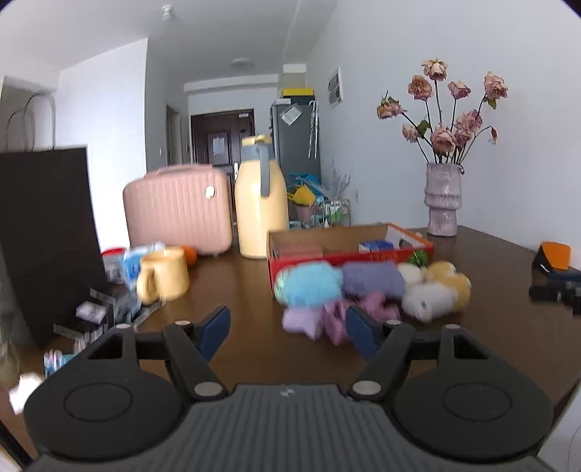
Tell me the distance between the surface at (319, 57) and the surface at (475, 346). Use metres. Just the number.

3.38

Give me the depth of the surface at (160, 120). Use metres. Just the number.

2.95

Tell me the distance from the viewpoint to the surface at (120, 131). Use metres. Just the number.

2.37

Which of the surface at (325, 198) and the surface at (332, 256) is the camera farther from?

surface at (325, 198)

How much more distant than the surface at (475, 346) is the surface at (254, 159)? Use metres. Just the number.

0.58

